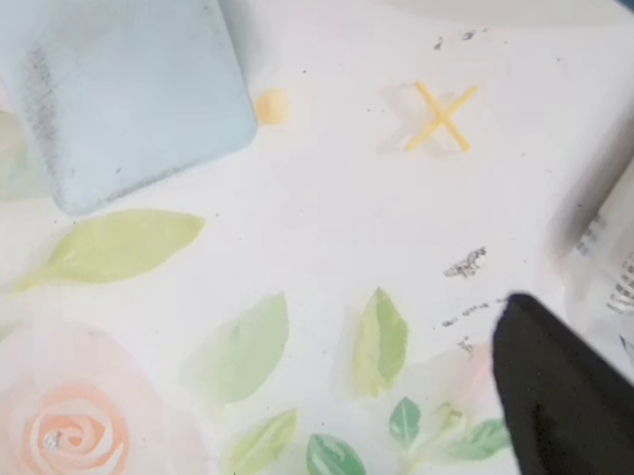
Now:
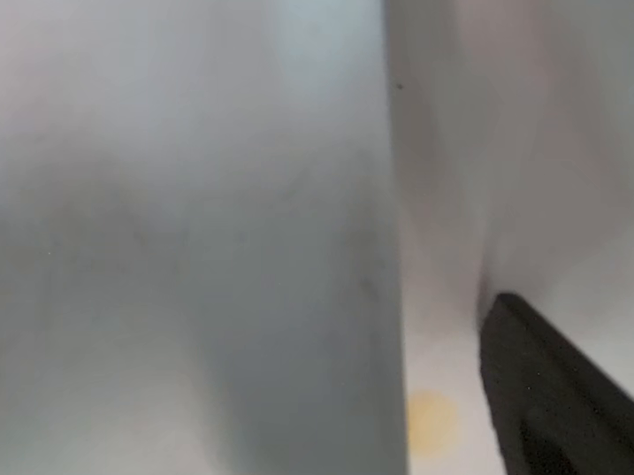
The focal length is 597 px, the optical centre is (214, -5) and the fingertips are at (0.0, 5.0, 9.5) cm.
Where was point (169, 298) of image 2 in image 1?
[128, 38]
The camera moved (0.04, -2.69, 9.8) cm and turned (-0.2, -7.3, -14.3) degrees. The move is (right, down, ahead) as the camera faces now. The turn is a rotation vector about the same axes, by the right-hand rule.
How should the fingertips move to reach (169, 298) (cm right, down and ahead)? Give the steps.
Match in image 1: (128, 38)
Lens distortion: small
With the camera's turn undone = (128, 38) rotated by (0.2, 7.3, 14.3) degrees = (196, 23)
Parallax in y = 23 − 298 = -275 px
Pixels from centre = 23 − (-5) = 28 px
Depth = (focal length × move down − pixels from centre × move ahead) ÷ parallax = (597 × (-2.69) − 28 × 9.8) ÷ (-275) = (-1605.93 − 274.4) ÷ (-275) = -1880.33 ÷ (-275) = 6.8 cm
Right of the camera ≈ -0.5 cm
Down from the camera ≈ 3.3 cm
From the fingertips = (right, down, depth) − fingertips = (-0.5, 3.3, 6.8) − (0.0, 5.0, 9.5) = (-0.5, -1.7, -2.7) cm
Would closing now pinch that exact spot? no
